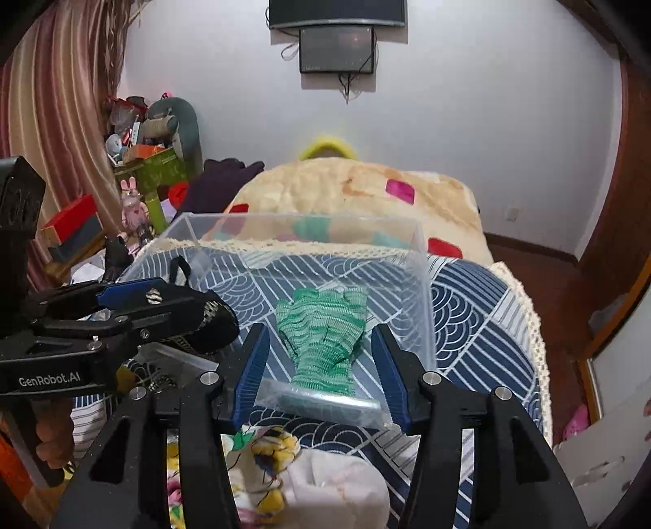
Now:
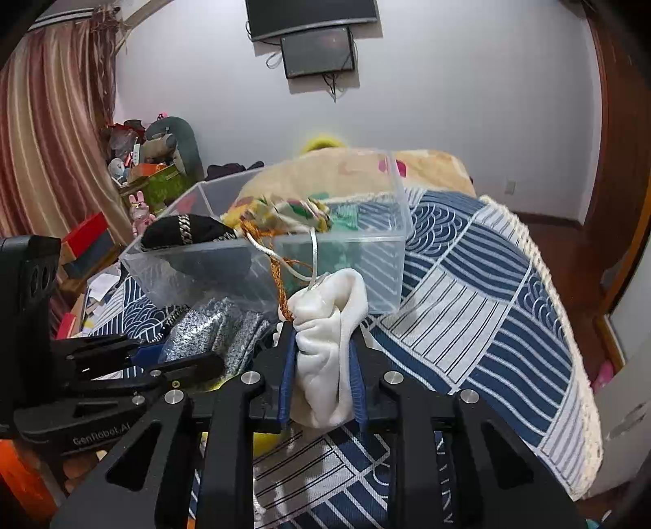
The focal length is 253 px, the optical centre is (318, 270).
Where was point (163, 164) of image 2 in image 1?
[161, 146]
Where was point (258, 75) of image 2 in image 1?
[271, 65]
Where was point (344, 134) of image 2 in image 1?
[352, 138]
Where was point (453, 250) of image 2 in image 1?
[462, 358]
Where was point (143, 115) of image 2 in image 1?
[147, 92]
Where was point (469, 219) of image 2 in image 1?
[486, 316]
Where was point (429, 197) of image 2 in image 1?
[447, 274]
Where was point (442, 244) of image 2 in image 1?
[453, 350]
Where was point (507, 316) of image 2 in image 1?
hidden
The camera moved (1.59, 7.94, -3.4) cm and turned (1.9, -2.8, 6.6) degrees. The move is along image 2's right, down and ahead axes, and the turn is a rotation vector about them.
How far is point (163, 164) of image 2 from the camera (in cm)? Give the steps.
Same point in image 1: (161, 146)
Lens distortion: too large to triangulate
Depth ≈ 138.3 cm
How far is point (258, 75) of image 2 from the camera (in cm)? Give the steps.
Same point in image 1: (271, 65)
Lens distortion: too large to triangulate
Depth ≈ 116.2 cm
